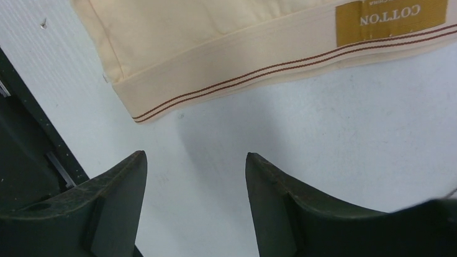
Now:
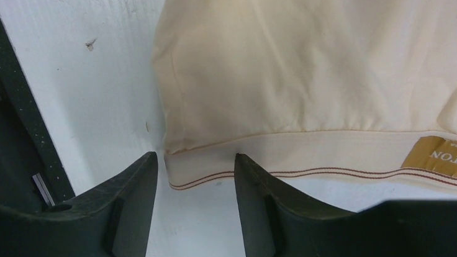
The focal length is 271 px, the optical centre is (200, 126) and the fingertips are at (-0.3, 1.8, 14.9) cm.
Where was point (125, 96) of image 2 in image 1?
[80, 57]
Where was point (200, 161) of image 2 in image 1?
[145, 87]
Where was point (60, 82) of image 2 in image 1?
[35, 62]
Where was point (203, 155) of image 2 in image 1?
[145, 81]
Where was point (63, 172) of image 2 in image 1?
[67, 148]
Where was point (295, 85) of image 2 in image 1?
out of view
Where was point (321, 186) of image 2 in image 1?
[275, 93]
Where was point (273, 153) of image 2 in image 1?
[205, 65]
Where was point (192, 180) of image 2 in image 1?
[149, 110]
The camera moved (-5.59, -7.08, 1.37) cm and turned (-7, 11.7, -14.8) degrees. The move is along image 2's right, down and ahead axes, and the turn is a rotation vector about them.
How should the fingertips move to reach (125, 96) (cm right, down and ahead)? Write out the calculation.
In image 1: (80, 57)
Lens distortion: small
Corrected for the turn = (80, 57) rotated by (7, -11.7, 14.8) degrees = (30, -32)
Shift in y = -32 - 96 = -128 px
Pixels from centre = -32 - 126 = -158 px
Depth = (focal length × move down - pixels from centre × move ahead) / shift = (271 × (-7.08) - (-158) × 1.37) / (-128) = (-1918.68 - (-216.46)) / (-128) = -1702.22 / (-128) = 13.3 cm
Right of the camera = (x - centre x) × depth / focal length = (125 - 200) × 13.3 / 271 = -3.7 cm
Down from the camera = (y - centre y) × depth / focal length = (96 - 126) × 13.3 / 271 = -1.5 cm
From the fingertips = (right, down, depth) - fingertips = (-3.7, -1.5, 13.3) - (-0.3, 1.8, 14.9) = (-3.4, -3.3, -1.6) cm
Between the fingers? no
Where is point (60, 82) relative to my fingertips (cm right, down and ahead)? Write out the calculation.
In image 1: (35, 62)
Lens distortion: small
Corrected for the turn = (35, 62) rotated by (7, -11.7, 14.8) degrees = (-31, -46)
Shift in y = -46 - 82 = -128 px
Pixels from centre = -46 - 126 = -172 px
Depth = (focal length × move down - pixels from centre × move ahead) / shift = (271 × (-7.08) - (-172) × 1.37) / (-128) = (-1918.68 - (-235.64)) / (-128) = -1683.04 / (-128) = 13.1 cm
Right of the camera = (x - centre x) × depth / focal length = (60 - 200) × 13.1 / 271 = -6.8 cm
Down from the camera = (y - centre y) × depth / focal length = (82 - 126) × 13.1 / 271 = -2.1 cm
From the fingertips = (right, down, depth) - fingertips = (-6.8, -2.1, 13.1) - (-0.3, 1.8, 14.9) = (-6.5, -3.9, -1.8) cm
Between the fingers? no
